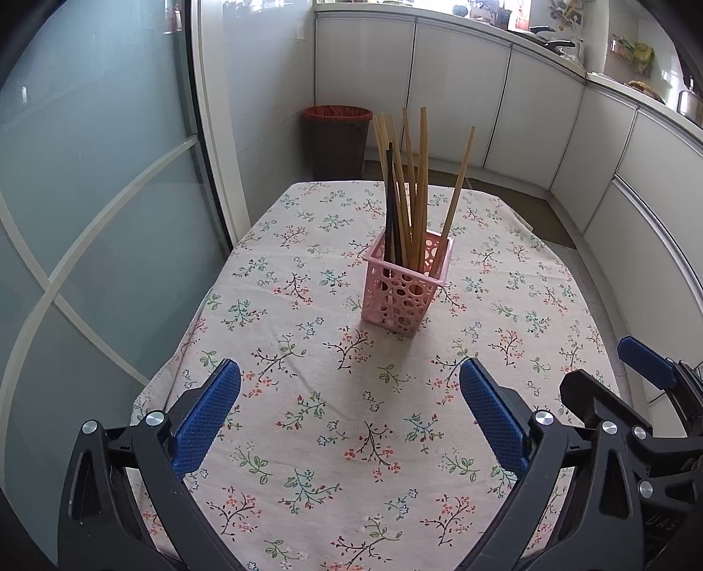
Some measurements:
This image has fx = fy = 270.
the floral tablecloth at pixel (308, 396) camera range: 0.259 m
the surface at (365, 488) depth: 0.200 m
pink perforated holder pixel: (407, 288)
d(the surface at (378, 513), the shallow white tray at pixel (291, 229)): no shallow white tray in view
